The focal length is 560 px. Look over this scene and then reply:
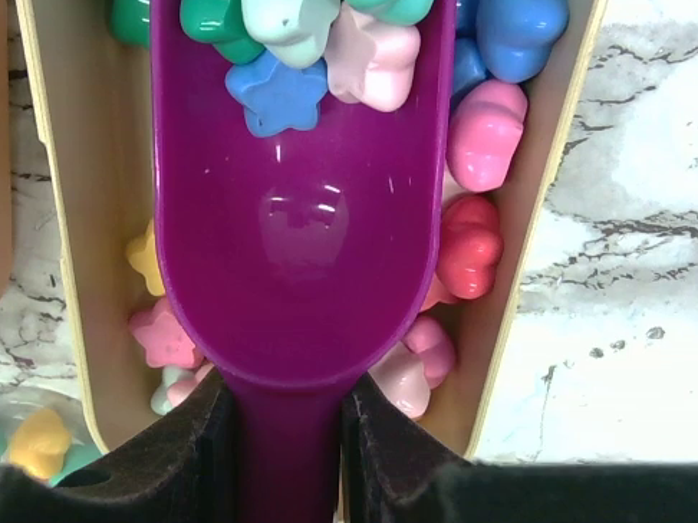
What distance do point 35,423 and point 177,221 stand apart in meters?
0.111

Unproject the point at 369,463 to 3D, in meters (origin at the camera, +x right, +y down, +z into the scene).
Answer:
(0.003, 0.028, 0.078)

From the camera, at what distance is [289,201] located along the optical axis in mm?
135

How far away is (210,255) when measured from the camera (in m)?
0.126

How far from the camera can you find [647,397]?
198 mm

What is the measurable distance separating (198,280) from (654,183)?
12.8cm

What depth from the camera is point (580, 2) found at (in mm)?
106

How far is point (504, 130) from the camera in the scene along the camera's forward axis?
0.405ft

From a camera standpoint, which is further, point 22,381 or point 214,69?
point 22,381

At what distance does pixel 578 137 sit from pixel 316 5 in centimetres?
8.7

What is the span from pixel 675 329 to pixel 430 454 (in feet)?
0.458

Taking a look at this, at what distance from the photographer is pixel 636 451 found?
8.24 inches

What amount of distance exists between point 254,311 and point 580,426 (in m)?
0.139

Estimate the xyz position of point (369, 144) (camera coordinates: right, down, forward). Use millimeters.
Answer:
(5, -26, 130)

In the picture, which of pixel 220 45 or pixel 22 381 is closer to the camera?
pixel 220 45

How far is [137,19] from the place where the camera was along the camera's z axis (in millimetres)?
123

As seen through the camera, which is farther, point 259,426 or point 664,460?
point 664,460

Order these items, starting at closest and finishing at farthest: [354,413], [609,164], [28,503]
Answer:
[28,503], [354,413], [609,164]

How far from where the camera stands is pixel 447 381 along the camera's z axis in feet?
0.540

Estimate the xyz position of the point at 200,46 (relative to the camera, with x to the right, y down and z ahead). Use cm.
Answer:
(-3.1, -4.4, 11.8)

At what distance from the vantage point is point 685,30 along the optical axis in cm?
14.5

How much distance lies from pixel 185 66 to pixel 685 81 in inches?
4.90

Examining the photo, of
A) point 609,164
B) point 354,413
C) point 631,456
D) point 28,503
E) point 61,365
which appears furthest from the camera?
point 631,456
